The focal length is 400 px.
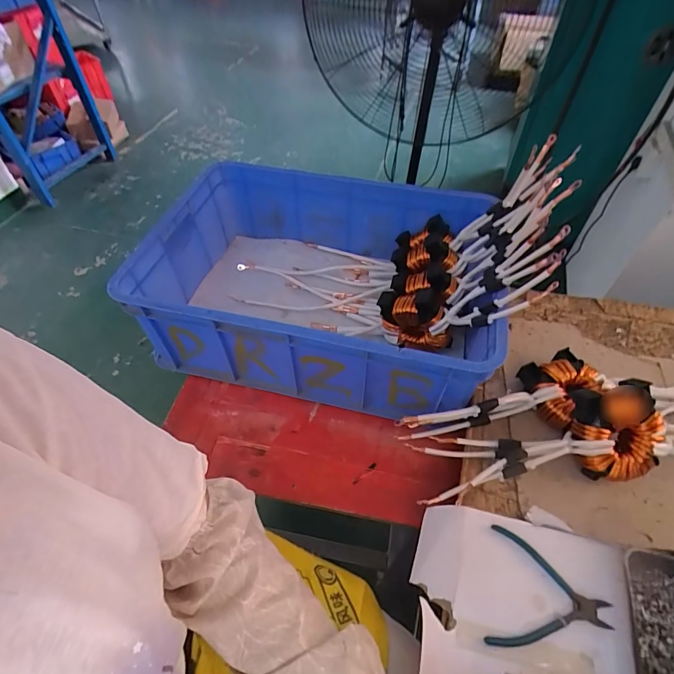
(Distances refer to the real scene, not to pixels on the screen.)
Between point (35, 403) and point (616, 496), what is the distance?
0.689 m

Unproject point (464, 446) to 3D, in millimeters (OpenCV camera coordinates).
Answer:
(190, 163, 600)

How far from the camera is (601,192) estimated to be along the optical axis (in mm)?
1466

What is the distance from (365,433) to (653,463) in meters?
0.414

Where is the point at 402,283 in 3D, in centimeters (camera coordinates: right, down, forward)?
(12.8, -10.3, 78.3)

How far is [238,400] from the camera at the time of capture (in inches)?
28.63

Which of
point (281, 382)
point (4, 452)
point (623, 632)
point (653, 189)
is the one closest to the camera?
point (4, 452)

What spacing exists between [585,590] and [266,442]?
0.475 metres

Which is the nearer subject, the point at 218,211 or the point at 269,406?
the point at 269,406

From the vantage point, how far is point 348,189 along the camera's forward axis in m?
0.826

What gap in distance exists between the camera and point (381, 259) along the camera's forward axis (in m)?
0.912

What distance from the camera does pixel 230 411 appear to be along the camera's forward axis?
0.712 meters

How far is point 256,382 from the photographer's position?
72.6 cm

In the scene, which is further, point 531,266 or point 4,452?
point 531,266

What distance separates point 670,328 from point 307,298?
701mm

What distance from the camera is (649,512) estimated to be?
55.3 centimetres

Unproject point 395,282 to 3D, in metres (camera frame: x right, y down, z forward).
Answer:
(0.115, -0.107, 0.797)

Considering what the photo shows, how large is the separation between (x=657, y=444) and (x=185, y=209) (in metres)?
0.871

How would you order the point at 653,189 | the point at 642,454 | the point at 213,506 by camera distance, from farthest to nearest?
the point at 653,189
the point at 642,454
the point at 213,506

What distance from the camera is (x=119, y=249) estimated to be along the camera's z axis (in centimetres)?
218.3

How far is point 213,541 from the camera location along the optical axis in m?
0.336

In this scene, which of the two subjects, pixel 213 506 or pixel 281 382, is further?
pixel 281 382

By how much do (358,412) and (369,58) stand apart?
1289 millimetres
